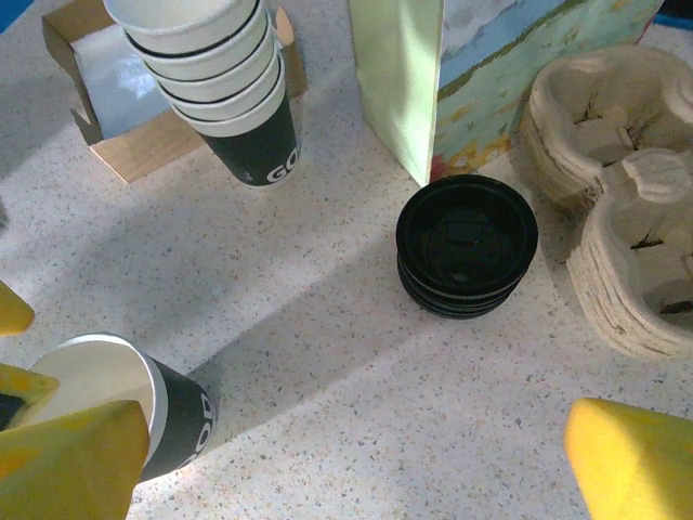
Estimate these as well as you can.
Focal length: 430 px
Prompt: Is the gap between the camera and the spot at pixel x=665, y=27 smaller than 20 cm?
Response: Nope

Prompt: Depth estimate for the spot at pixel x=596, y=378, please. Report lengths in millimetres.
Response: 297 mm from the camera.

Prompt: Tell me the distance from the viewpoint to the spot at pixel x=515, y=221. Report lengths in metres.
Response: Close to 0.278 m.

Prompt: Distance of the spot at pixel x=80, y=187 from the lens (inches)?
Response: Close to 16.6 in.

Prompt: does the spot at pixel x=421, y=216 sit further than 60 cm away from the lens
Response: Nope

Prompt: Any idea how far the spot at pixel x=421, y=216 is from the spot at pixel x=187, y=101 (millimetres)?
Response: Around 172 mm.

